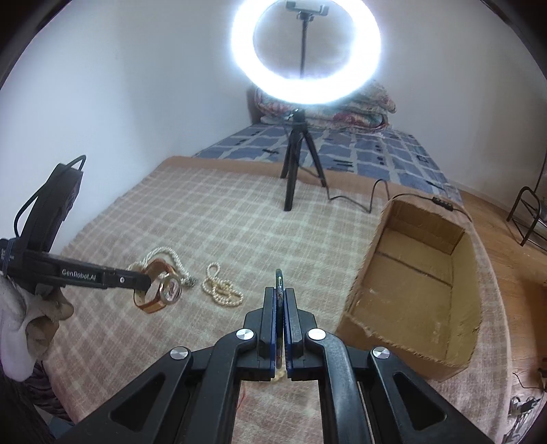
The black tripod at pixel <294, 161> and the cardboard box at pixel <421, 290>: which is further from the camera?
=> black tripod
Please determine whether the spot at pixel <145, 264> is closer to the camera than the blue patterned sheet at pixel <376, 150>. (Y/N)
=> Y
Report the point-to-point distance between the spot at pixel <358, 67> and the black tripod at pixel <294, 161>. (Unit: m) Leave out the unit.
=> 0.221
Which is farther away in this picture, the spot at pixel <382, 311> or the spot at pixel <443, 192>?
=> spot at pixel <443, 192>
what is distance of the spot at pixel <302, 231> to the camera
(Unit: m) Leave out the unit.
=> 0.364
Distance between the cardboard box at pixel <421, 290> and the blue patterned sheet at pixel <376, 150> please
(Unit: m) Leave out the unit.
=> 0.709
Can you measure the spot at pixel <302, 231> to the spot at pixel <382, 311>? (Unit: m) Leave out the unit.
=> 0.191
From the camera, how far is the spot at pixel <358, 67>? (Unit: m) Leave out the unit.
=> 0.236
